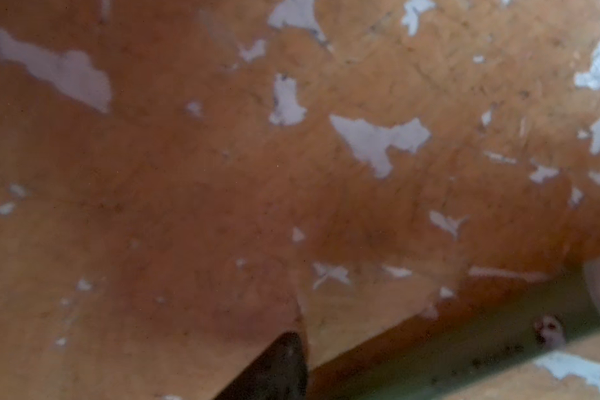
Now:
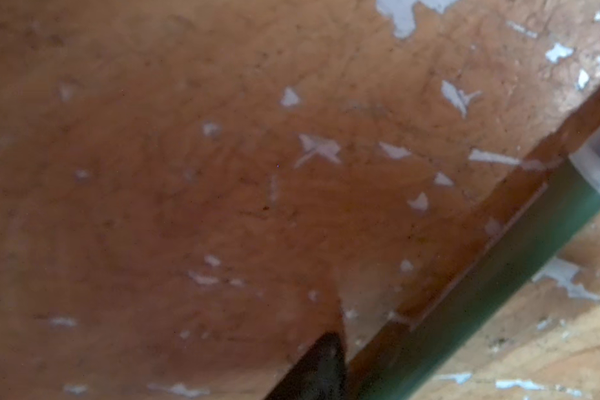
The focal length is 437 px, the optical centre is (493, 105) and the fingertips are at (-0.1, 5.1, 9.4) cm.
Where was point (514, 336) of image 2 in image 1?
out of view
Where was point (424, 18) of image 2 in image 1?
[399, 159]
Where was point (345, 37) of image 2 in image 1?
[331, 182]
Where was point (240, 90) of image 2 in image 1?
[256, 233]
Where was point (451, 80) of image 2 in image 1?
[436, 209]
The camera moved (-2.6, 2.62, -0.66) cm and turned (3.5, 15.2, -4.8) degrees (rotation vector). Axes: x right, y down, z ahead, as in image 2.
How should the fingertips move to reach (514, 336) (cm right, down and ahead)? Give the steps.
Same point in image 1: out of view, so can't triangulate
Depth by eye ~ 10.9 cm
Right of the camera ~ 0.5 cm
Down from the camera ~ 5.4 cm
From the fingertips = (right, down, depth) - fingertips = (0.5, 5.4, 10.9) - (-0.1, 5.1, 9.4) = (0.6, 0.3, 1.5) cm
Between the fingers? maybe
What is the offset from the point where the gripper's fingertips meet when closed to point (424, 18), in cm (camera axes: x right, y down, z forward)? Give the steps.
Same point in image 1: (399, 159)
Lens distortion: small
Without the rotation = (399, 159) rotated by (-3.5, -15.2, 4.8) degrees = (259, 179)
Parallax in x = 259 - 424 = -165 px
Pixels from centre = 259 - 493 = -234 px
Depth = (focal length * move right - pixels from centre * move ahead) / parallax = (437 * (-2.6) - (-234) * (-0.66)) / (-165) = (-1136.2 - 154.44) / (-165) = -1290.64 / (-165) = 7.8 cm
Right of the camera = (x - centre x) * depth / focal length = (424 - 493) * 7.8 / 437 = -1.2 cm
Down from the camera = (y - centre y) * depth / focal length = (18 - 105) * 7.8 / 437 = -1.6 cm
From the fingertips = (right, down, depth) - fingertips = (-1.2, -1.6, 7.8) - (-0.1, 5.1, 9.4) = (-1.1, -6.7, -1.6) cm
Between the fingers? no
